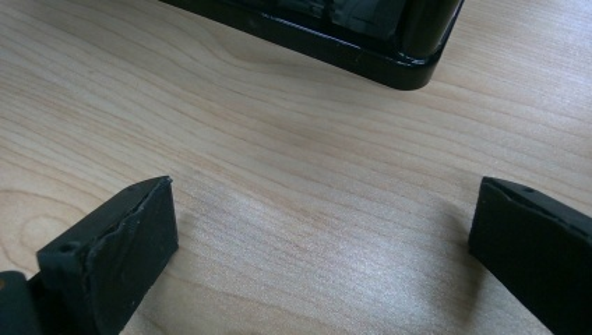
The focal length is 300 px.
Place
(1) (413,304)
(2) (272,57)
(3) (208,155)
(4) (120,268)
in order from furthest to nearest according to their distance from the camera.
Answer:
(2) (272,57) → (3) (208,155) → (1) (413,304) → (4) (120,268)

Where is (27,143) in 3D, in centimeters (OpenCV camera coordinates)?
(-9.9, -0.9, 11.2)

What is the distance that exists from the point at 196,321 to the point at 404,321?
0.058 meters

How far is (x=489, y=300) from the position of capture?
0.286ft

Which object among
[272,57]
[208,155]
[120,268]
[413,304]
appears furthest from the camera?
[272,57]

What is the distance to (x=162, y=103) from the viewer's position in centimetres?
12.0

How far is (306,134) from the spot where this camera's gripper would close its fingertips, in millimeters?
19

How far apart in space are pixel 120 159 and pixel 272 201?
0.188ft

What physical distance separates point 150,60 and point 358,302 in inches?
4.92

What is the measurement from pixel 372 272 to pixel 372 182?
0.030 m

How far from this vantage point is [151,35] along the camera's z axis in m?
0.138

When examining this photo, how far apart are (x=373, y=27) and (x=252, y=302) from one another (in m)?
0.108

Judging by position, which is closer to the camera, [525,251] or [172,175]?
[525,251]

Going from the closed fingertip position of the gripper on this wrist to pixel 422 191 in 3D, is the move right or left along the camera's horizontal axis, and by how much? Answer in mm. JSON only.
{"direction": "right", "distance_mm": 34}

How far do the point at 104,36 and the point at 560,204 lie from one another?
0.176m

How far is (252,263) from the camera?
92 mm

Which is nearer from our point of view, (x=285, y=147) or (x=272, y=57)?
(x=285, y=147)

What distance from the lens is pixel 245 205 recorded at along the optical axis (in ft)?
0.329

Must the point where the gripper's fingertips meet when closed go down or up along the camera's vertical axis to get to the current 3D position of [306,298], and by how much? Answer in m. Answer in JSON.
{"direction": "down", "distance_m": 0.031}

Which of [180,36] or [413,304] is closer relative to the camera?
[413,304]

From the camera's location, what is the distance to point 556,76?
12.6 centimetres

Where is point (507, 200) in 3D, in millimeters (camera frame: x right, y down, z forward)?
(50, 8, 71)

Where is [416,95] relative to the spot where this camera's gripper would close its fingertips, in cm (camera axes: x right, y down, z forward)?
(4.0, -3.5, 0.9)

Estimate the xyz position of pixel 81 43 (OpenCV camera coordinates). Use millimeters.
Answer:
(-96, -56, 136)

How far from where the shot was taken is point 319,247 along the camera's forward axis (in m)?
0.094

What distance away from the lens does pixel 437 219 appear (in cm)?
9.8

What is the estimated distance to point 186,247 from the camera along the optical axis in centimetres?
9.4
